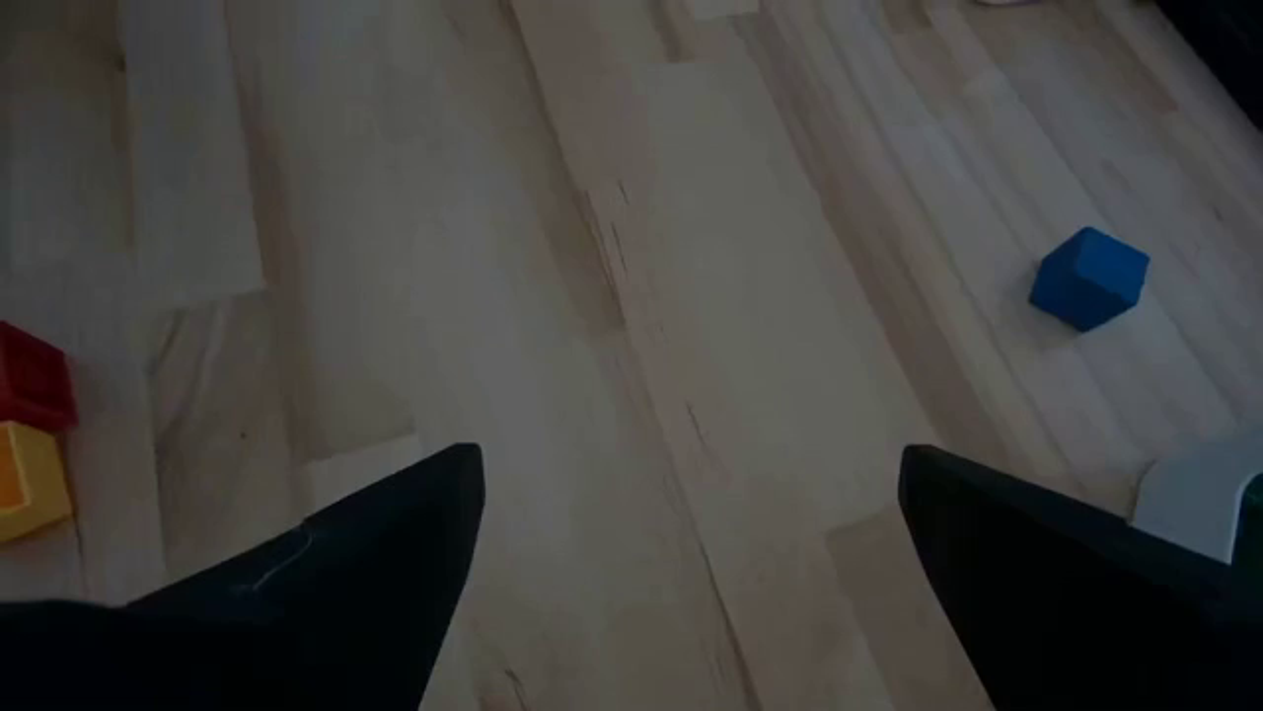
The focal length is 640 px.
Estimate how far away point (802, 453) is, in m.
0.26
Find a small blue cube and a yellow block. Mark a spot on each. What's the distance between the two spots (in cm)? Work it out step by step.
Small blue cube: at (1090, 279), depth ≈ 27.3 cm
Yellow block: at (32, 476), depth ≈ 21.0 cm
Offset in the image plane ≈ 40.1 cm
Depth offset = 27.3 - 21.0 = 6.3 cm
Total distance = √(offset in the image plane² + depth offset²) = √(40.1² + 6.3²) = 40.6 cm
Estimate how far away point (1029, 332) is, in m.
0.29
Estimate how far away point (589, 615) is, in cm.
22.9
